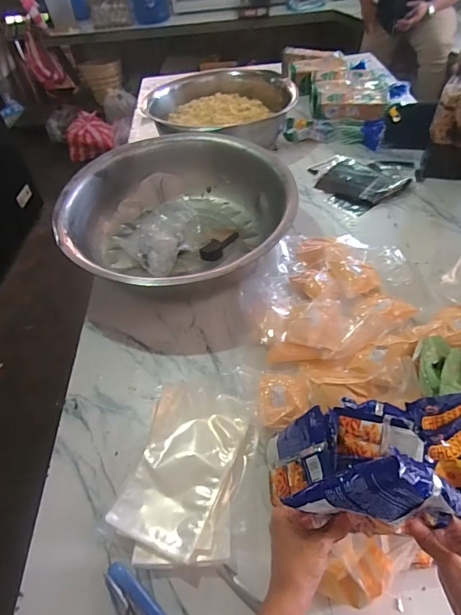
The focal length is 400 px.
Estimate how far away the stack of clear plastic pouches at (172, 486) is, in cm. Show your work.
Endpoints: (202, 387), (157, 567)
Physical size: about 32.9 cm
Size in the image = sqrt((202 - 157)^2 + (567 - 387)^2) = 186 px
Distance from the camera = focal length * physical size / size in the image = 400 * 32.9 / 186 = 70.8 cm
